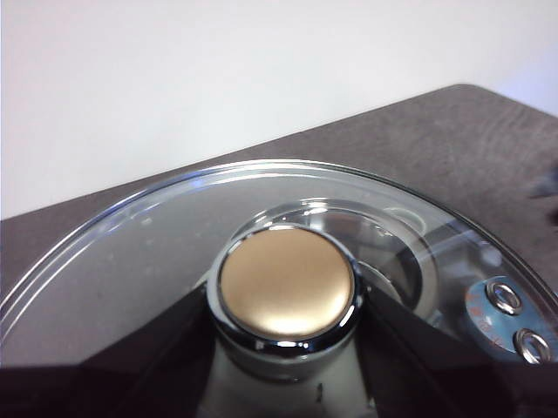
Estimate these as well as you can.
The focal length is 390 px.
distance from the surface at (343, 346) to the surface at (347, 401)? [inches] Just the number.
0.9
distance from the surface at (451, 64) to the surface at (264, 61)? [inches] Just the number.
21.4
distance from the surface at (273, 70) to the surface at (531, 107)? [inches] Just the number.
24.8
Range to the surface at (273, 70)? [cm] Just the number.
83.2
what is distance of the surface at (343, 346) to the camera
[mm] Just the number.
96
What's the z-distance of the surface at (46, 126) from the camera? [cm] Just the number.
70.2
